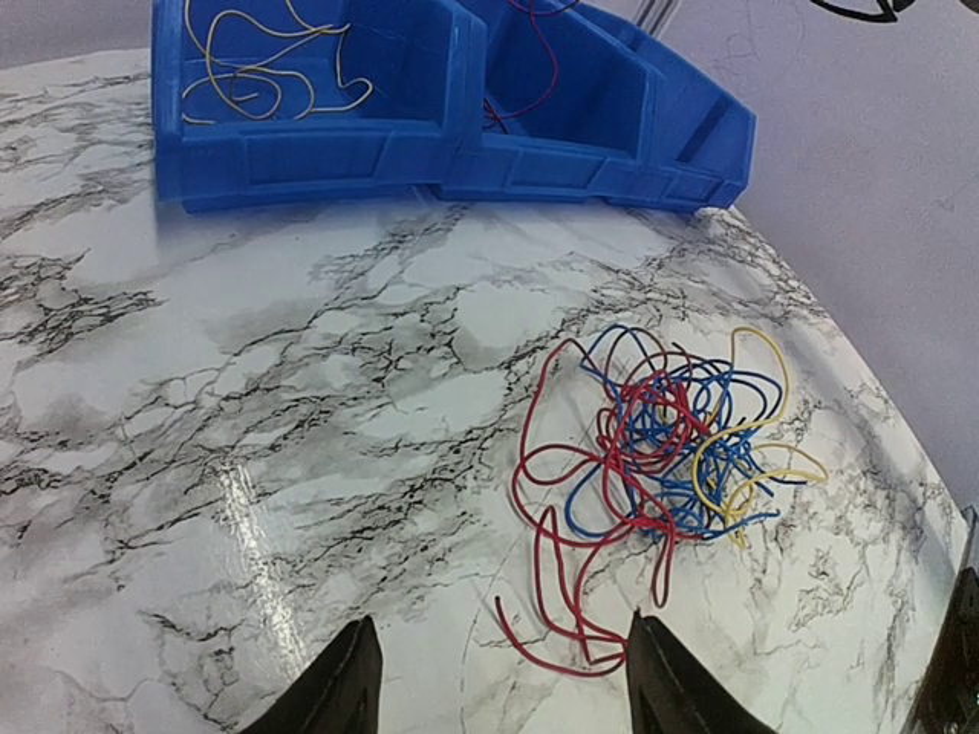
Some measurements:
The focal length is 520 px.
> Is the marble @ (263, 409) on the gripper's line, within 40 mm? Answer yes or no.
No.
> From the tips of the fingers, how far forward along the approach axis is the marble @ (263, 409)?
~10.2 cm.
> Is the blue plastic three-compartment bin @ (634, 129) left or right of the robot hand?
Right.
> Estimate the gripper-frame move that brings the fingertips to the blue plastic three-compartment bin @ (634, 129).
Right: 9.1 cm, up: 10.9 cm, forward: 30.2 cm.
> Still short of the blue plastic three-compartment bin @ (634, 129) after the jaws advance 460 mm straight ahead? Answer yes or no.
No.
